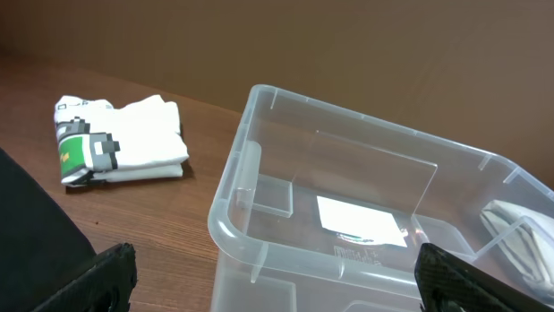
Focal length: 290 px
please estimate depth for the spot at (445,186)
approx. 17.3 in
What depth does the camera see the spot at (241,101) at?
approx. 23.6 in
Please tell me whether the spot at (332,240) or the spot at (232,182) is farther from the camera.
the spot at (332,240)
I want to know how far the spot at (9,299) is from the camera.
approx. 7.9 in
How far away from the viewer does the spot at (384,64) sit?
approx. 21.5 in
